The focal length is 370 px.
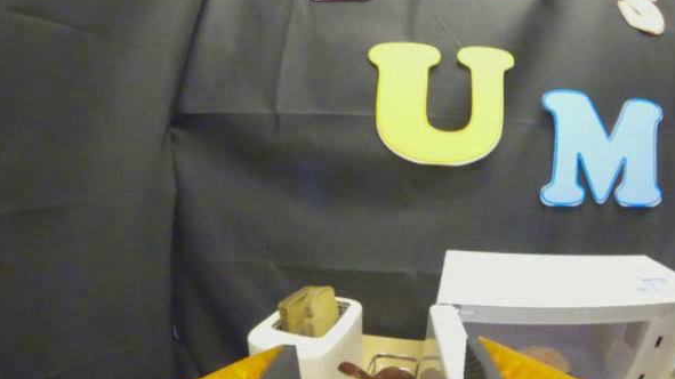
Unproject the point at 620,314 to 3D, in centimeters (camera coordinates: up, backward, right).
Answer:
(-19.0, -34.2, 36.1)

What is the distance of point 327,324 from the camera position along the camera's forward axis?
530mm

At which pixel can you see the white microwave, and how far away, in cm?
(596,305), 36.0 cm

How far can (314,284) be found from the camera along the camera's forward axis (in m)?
0.82

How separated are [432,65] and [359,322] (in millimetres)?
669

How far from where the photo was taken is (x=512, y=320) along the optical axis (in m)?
0.40

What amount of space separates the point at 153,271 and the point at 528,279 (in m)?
0.79

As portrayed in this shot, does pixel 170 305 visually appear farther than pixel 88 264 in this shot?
Yes

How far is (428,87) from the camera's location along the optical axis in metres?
0.82

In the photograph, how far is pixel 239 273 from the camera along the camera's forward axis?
2.786ft

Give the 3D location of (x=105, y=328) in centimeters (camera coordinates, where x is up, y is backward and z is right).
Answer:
(-33.5, -62.1, -51.3)

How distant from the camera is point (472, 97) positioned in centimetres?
79.6

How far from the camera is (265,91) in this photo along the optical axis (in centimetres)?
85.2

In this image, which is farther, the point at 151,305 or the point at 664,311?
the point at 151,305

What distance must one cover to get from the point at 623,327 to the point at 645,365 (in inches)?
3.82

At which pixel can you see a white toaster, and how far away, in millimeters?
(310, 362), 439 millimeters

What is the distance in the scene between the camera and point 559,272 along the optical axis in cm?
51.0

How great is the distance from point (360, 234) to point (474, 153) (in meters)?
0.34

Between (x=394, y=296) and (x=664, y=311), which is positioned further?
(x=394, y=296)
